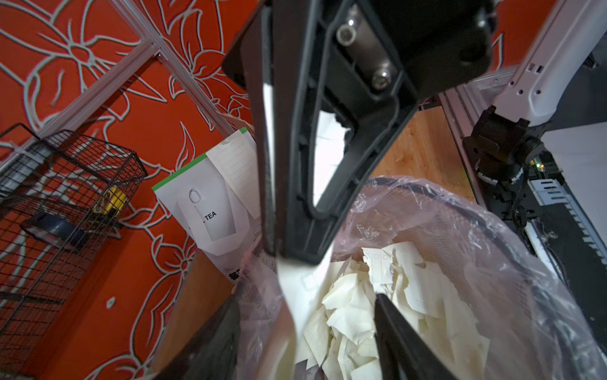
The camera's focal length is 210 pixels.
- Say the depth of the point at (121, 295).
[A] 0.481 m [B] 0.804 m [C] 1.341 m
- A
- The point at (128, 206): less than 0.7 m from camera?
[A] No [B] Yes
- B
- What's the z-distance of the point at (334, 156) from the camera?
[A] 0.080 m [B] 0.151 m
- A
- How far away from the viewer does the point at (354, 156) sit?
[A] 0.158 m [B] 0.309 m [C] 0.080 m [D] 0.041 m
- C
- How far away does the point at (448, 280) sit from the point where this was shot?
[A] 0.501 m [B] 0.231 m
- B
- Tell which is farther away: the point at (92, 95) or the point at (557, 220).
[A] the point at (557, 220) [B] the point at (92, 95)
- B
